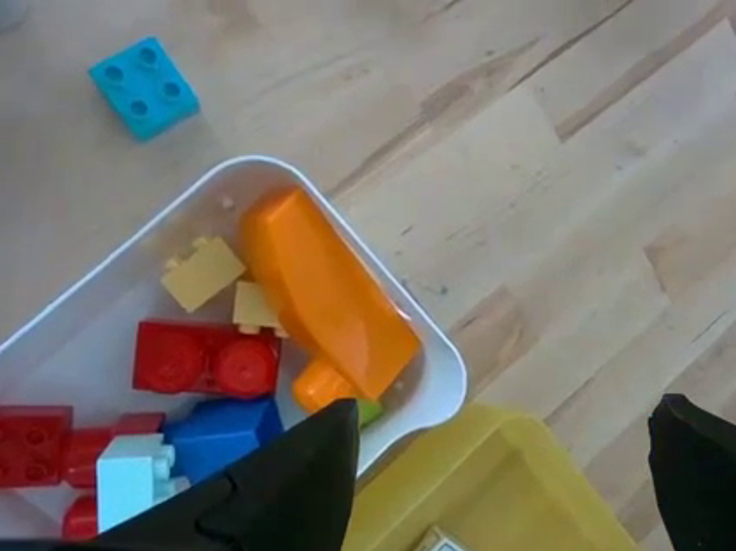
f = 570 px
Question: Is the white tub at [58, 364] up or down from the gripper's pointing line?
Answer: Move down.

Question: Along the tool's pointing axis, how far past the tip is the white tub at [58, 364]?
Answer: 5.4 inches forward.

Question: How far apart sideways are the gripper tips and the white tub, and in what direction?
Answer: For the white tub: 7.5 inches to the left.

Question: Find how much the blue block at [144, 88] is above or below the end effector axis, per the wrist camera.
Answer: Estimate: 2.6 inches up.

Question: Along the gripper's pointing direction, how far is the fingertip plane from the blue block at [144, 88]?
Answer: I'd say 6.6 inches.

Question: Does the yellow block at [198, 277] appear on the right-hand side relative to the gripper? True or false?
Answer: false

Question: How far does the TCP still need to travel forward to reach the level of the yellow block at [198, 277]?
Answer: That'd be 5.5 inches.

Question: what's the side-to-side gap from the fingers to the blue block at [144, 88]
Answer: Maybe 5.7 inches to the left.

